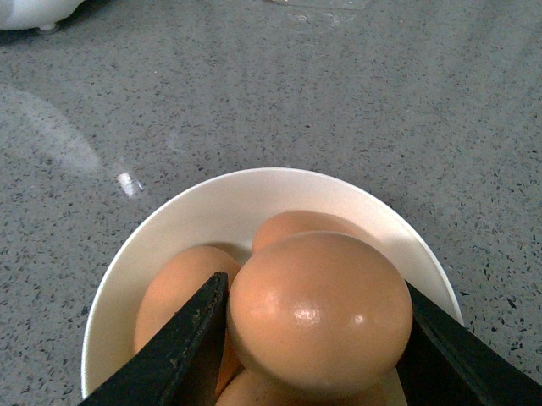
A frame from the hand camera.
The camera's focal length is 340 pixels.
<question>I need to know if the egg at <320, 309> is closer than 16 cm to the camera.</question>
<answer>yes</answer>
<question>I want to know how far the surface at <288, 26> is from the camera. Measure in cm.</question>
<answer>28.0 cm</answer>
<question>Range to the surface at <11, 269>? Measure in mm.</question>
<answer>163 mm</answer>
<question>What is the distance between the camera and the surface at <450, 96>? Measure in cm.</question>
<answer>22.8 cm</answer>
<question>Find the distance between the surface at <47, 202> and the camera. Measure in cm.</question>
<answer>18.5 cm</answer>
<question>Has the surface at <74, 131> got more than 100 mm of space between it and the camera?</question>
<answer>yes</answer>
